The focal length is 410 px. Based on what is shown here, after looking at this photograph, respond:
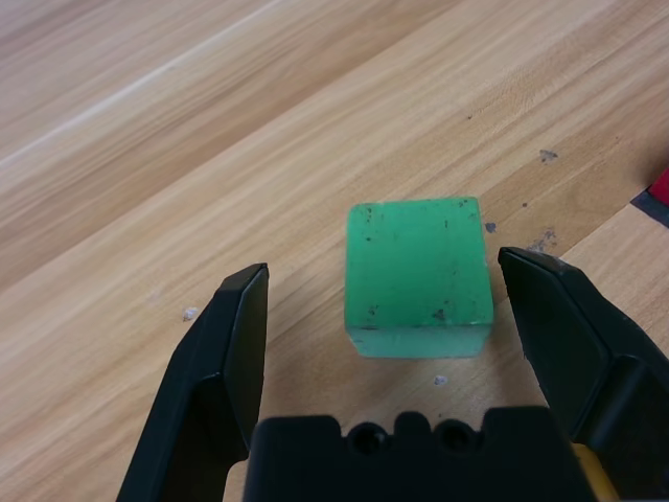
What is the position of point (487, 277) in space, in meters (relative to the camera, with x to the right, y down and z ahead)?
(0.041, 0.007, 0.110)

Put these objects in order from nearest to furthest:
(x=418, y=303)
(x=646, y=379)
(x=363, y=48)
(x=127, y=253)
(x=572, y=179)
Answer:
(x=646, y=379) < (x=418, y=303) < (x=572, y=179) < (x=127, y=253) < (x=363, y=48)

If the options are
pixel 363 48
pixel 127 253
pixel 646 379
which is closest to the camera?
pixel 646 379

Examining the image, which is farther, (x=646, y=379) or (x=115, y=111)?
(x=115, y=111)

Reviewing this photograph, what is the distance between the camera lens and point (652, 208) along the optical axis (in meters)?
0.152

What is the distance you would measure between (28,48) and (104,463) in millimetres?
277

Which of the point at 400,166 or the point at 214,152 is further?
the point at 214,152

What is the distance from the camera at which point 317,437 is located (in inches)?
2.37

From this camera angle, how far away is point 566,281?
0.090 meters

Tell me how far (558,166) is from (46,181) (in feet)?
0.811

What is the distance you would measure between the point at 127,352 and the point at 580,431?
0.507ft

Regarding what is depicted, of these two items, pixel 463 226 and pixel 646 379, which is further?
pixel 463 226

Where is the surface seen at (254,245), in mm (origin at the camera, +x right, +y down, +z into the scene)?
(-34, -2, 175)

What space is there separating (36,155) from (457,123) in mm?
223

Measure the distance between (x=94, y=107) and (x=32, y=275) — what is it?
0.106 metres

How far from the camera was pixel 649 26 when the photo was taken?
7.52 inches

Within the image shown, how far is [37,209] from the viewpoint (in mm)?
207

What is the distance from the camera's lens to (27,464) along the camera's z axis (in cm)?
14.9

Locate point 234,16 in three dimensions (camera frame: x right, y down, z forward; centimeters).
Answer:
(-6.2, -14.5, 25.4)

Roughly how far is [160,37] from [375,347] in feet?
0.792

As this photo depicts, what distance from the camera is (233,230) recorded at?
0.181m

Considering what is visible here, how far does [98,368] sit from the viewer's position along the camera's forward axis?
161 mm

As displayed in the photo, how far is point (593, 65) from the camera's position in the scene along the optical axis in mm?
187
